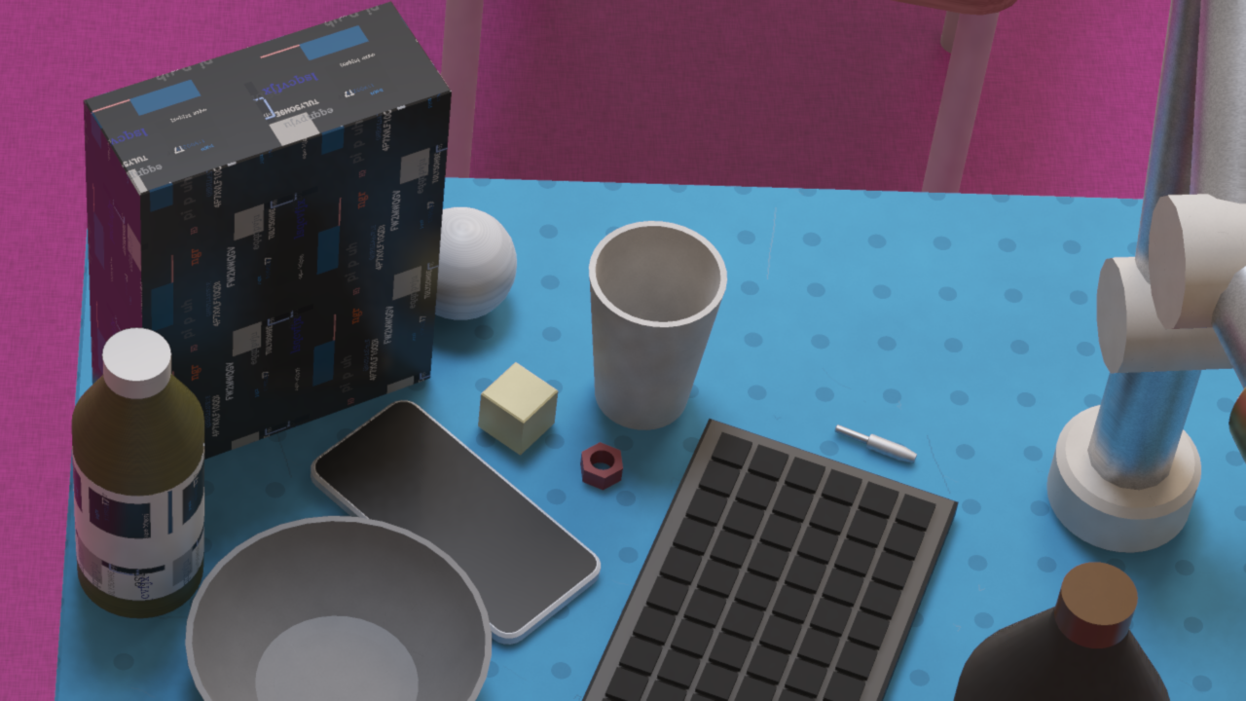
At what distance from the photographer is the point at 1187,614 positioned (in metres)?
1.92

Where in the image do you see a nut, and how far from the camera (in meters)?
(602, 457), 1.942 meters

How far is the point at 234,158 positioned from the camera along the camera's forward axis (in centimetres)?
177.0

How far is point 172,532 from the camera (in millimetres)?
1820

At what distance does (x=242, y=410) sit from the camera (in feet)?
6.27

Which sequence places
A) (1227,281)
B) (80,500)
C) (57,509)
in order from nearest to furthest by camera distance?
(1227,281) → (80,500) → (57,509)

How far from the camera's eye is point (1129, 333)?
1818mm

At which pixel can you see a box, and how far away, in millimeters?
[274, 221], 1814 millimeters

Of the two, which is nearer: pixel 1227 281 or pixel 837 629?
pixel 1227 281

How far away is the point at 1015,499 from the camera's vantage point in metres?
1.95

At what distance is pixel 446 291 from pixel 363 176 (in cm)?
14.9

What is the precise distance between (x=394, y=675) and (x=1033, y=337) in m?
0.39

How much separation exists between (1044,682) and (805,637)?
32.7 centimetres

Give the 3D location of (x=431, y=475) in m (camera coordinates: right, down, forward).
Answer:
(-0.093, 0.061, 1.922)

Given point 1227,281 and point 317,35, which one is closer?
point 1227,281

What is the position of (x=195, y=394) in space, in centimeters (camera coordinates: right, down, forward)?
(-20.4, 2.1, 188.2)

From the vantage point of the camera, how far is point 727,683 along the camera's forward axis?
184.8 centimetres

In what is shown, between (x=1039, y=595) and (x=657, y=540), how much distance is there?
0.19 meters

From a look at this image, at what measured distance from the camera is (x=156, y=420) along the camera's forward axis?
1770 mm
